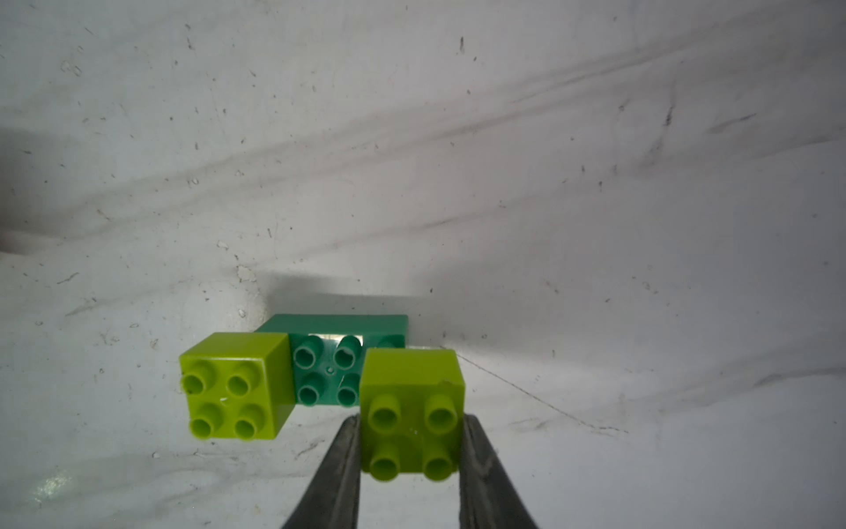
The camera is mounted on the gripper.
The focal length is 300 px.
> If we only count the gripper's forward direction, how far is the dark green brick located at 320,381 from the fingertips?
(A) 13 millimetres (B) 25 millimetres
B
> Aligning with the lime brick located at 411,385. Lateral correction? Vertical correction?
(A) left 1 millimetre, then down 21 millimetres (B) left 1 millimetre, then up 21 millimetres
B
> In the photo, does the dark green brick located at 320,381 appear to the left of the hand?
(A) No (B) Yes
B
